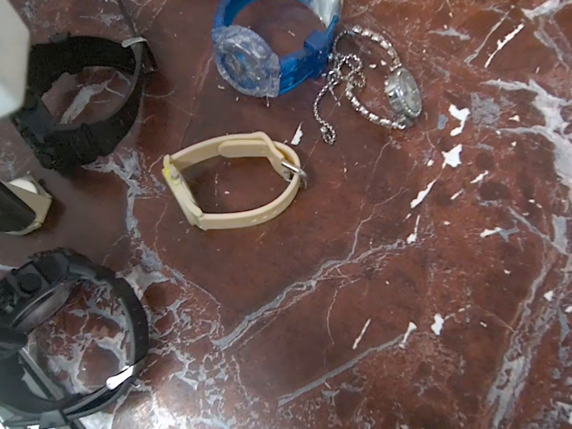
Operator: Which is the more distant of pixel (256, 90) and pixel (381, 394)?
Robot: pixel (256, 90)
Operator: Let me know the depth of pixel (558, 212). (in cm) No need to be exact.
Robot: 22
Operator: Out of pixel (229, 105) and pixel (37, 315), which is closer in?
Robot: pixel (37, 315)
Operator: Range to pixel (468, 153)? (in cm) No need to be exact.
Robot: 23
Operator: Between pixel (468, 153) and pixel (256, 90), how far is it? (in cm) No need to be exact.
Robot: 12
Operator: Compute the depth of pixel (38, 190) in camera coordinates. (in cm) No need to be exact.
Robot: 25
